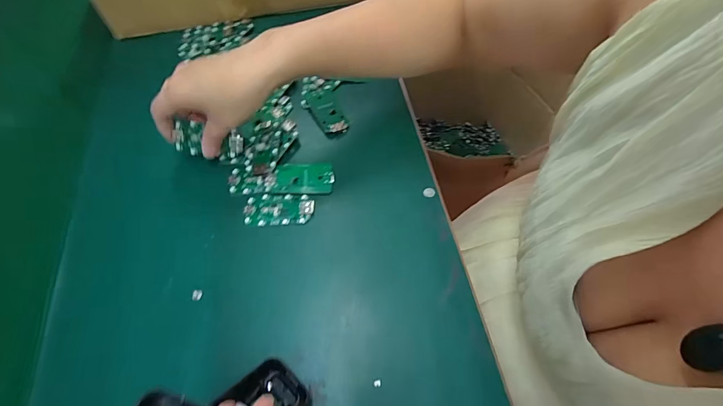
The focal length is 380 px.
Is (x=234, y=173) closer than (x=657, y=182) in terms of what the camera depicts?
No

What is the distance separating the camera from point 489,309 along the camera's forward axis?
314 mm

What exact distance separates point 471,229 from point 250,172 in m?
0.23

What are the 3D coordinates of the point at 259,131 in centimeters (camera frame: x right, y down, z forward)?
(-10.4, -7.3, 39.0)

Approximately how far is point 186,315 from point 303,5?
0.40m

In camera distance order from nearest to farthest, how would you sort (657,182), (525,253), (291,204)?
(657,182) → (525,253) → (291,204)

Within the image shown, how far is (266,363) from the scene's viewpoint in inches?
10.56

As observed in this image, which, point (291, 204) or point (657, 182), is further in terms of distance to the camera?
point (291, 204)

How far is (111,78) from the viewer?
488mm

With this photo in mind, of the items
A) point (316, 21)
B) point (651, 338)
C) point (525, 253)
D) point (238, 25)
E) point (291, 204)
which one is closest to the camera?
point (651, 338)

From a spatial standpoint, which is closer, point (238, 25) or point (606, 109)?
point (606, 109)

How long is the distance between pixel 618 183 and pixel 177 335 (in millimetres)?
314

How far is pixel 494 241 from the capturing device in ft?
1.15

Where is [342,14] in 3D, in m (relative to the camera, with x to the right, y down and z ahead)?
(-0.016, -0.158, 0.320)

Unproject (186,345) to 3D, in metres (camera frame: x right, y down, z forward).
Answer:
(-0.134, 0.110, 0.293)

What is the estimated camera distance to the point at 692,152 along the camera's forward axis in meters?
0.15

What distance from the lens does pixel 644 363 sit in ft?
0.62

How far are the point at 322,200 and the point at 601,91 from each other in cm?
23.5

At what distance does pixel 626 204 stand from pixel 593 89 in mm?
68

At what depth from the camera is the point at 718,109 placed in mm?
144

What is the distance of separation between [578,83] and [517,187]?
7.20 inches

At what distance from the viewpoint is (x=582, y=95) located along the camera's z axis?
0.707 ft

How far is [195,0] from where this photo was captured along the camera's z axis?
46.3cm
